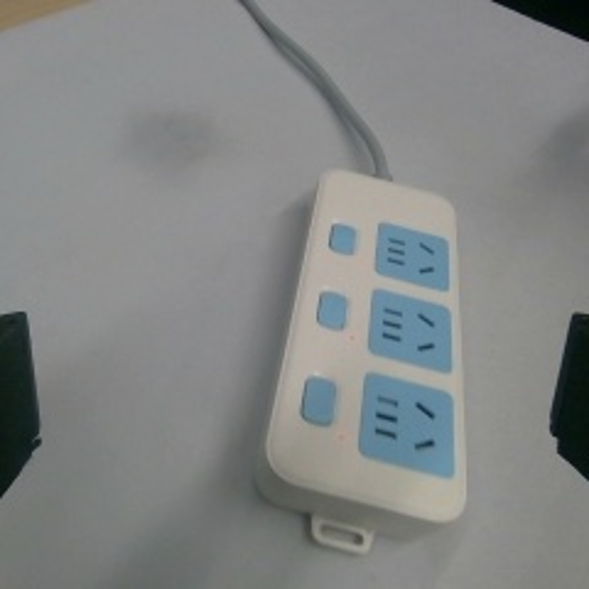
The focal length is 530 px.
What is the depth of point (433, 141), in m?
0.352
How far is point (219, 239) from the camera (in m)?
0.270
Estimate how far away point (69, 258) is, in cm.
25.0
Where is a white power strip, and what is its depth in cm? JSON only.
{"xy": [361, 457], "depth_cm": 18.0}
